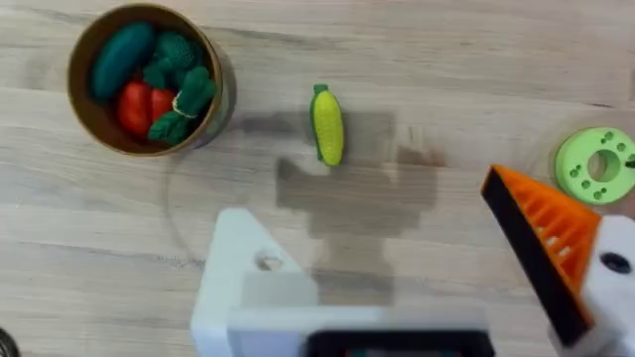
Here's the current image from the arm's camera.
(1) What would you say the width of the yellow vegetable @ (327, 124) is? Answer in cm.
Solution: Approx. 4 centimeters.
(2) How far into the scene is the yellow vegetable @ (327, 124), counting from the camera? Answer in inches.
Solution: Approx. 16 inches.
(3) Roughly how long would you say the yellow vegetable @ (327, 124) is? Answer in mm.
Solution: Approx. 93 millimeters.
